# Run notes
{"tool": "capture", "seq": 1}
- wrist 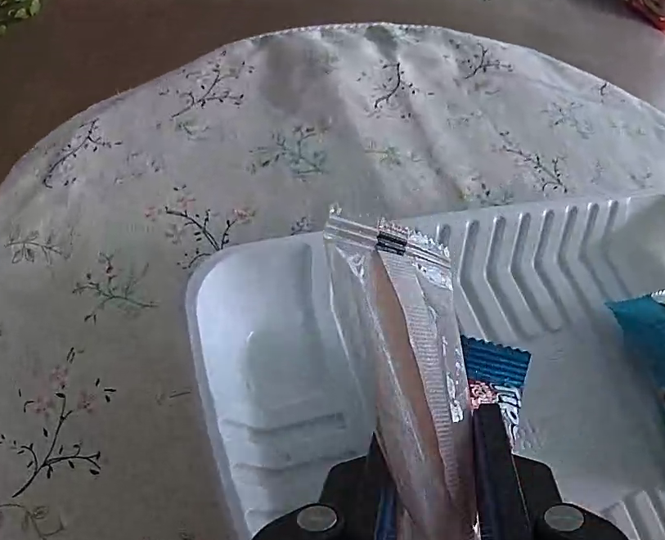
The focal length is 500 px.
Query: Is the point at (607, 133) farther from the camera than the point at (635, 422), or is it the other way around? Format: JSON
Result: {"answer": "point at (607, 133)"}
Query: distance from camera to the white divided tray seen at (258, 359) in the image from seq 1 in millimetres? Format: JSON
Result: {"answer_mm": 196}
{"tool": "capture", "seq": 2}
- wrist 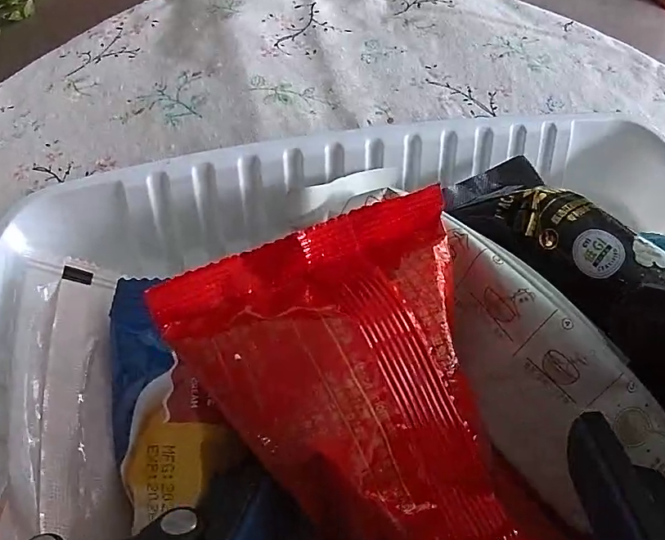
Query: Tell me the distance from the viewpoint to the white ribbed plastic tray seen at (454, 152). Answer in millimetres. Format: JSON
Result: {"answer_mm": 186}
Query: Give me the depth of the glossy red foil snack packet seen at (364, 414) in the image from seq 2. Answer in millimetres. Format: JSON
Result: {"answer_mm": 97}
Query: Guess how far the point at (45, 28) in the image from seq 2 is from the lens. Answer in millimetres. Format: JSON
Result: {"answer_mm": 1132}
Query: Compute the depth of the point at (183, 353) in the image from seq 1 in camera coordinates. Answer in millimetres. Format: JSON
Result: {"answer_mm": 210}
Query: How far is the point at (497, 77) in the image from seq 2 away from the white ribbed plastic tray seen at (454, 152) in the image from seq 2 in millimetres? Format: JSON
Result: {"answer_mm": 92}
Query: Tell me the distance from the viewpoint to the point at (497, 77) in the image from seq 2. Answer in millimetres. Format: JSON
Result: {"answer_mm": 246}
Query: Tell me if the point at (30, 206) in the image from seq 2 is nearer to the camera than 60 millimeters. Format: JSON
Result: {"answer": false}
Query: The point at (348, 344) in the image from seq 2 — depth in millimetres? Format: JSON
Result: {"answer_mm": 100}
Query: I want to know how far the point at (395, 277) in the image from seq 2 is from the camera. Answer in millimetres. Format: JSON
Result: {"answer_mm": 106}
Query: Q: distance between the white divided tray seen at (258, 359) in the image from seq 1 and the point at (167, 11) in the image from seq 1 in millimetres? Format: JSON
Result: {"answer_mm": 1319}
